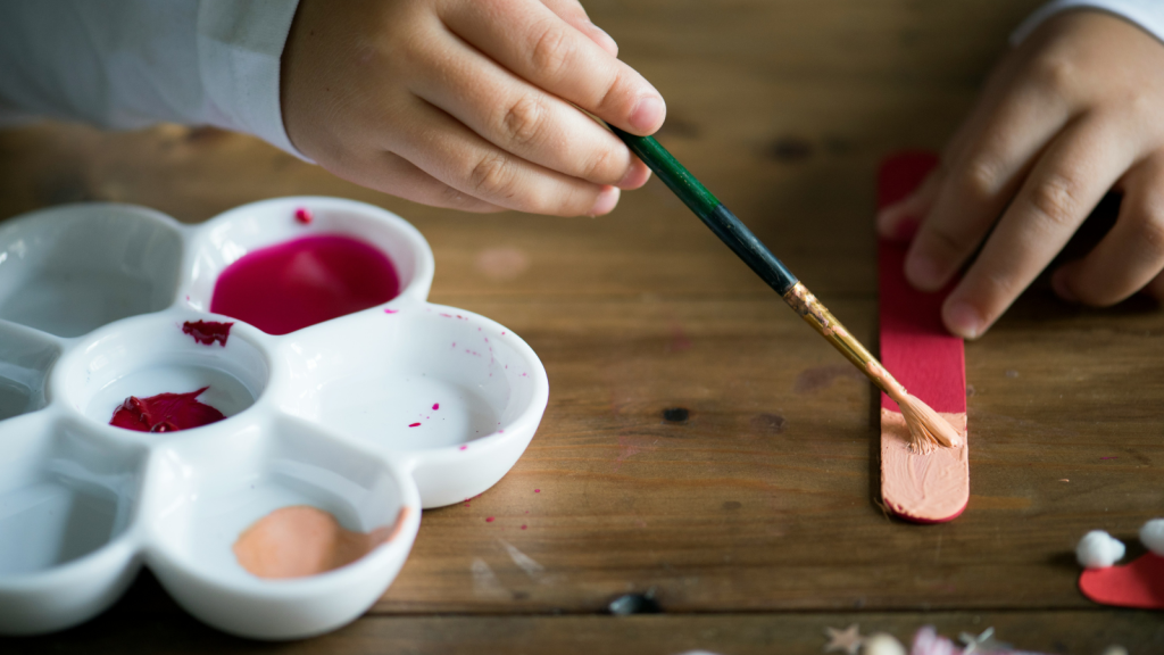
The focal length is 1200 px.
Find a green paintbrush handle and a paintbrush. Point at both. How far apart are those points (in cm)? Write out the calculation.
Green paintbrush handle: at (711, 209), depth ≈ 25.1 cm
Paintbrush: at (790, 290), depth ≈ 25.3 cm
Difference across the image ≈ 2.4 cm
Depth difference = 25.3 - 25.1 = 0.2 cm
Total distance = √(difference across the image² + depth difference²) = √(2.4² + 0.2²) = 2.4 cm
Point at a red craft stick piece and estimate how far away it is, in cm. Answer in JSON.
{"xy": [916, 372], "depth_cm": 26.7}
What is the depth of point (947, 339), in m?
0.276
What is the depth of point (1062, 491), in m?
0.237
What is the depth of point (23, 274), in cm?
27.3
